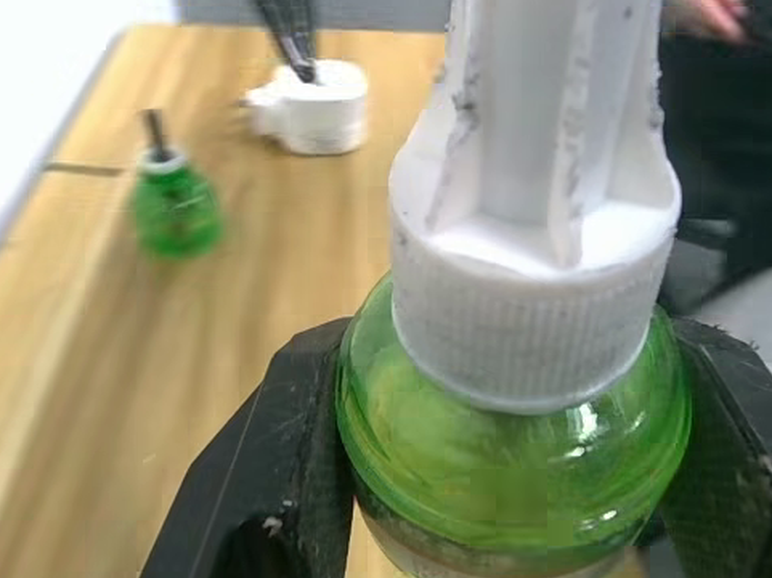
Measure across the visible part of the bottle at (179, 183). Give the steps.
Physical span ≈ 3.4 cm
Endpoints: (138, 183), (209, 183)
Span in pixels = 209 − 138 = 71 px
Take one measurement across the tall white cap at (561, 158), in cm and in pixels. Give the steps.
Physical span ≈ 2.5 cm
Endpoints: (397, 158), (665, 158)
Span in pixels = 665 − 397 = 268 px
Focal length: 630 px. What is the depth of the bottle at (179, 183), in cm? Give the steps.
Depth = focal length × physical span / span in pixels = 630 × 3.4 / 71 = 30.2 cm
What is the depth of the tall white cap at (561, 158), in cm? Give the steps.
Depth = focal length × physical span / span in pixels = 630 × 2.5 / 268 = 5.9 cm
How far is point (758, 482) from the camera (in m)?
0.061
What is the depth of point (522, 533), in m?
0.064
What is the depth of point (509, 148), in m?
0.055
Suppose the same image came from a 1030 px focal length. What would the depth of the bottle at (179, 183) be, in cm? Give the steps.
Depth = focal length × physical span / span in pixels = 1030 × 3.4 / 71 = 49.3 cm
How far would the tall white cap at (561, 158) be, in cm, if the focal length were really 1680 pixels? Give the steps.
Depth = focal length × physical span / span in pixels = 1680 × 2.5 / 268 = 15.7 cm
